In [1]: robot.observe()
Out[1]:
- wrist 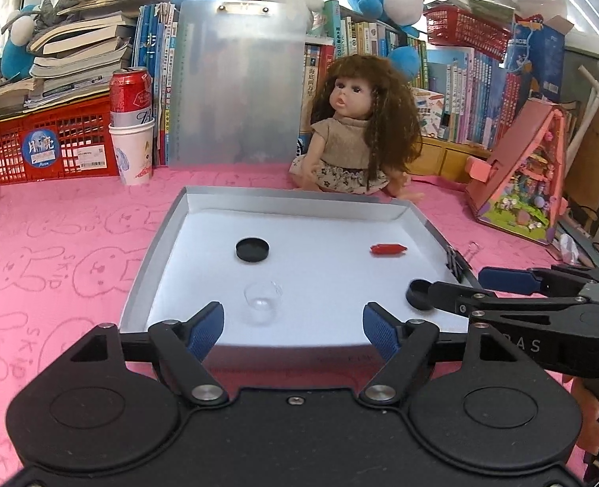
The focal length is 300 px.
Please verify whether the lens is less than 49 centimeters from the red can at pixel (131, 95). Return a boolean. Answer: True
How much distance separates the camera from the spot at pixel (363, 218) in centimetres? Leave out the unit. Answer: 38.4
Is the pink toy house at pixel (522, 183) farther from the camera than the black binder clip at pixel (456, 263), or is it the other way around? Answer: pink toy house
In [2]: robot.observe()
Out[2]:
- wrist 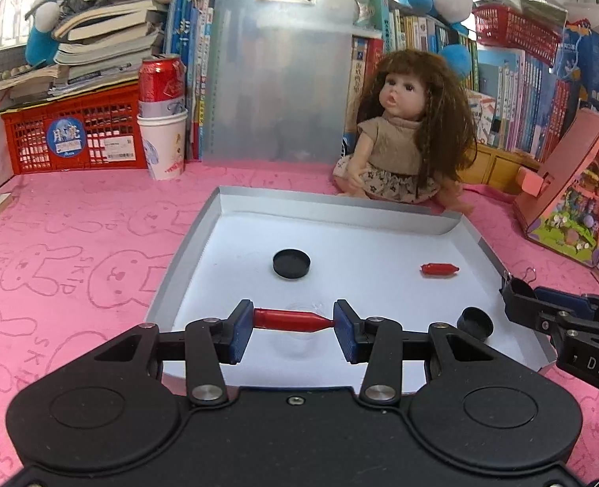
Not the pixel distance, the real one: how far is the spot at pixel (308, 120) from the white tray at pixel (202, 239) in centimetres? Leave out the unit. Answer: 27.7
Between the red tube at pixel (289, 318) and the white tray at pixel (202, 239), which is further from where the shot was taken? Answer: white tray
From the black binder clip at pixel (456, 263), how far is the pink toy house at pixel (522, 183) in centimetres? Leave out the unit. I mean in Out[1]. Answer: 27.8
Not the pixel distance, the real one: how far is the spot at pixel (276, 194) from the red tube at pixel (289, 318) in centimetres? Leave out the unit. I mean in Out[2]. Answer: 20.2
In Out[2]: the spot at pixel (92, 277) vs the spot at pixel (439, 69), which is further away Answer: spot at pixel (439, 69)
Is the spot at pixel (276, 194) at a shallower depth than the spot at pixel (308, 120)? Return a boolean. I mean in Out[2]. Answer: True
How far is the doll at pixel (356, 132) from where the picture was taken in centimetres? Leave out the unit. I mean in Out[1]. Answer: 42.0
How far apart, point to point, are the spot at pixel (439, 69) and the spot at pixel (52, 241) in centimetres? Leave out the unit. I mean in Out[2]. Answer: 51.8
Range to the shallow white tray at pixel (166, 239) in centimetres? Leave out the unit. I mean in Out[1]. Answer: 26.6
